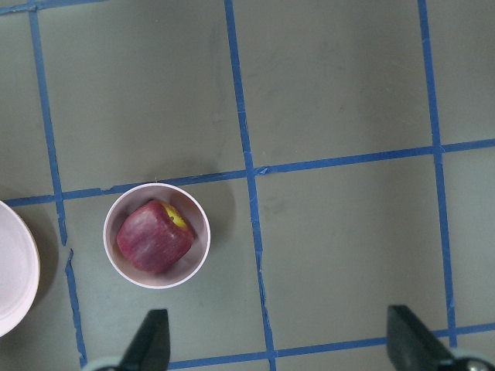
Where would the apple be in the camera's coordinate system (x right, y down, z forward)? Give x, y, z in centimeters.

(-10.1, 5.5, 39.0)

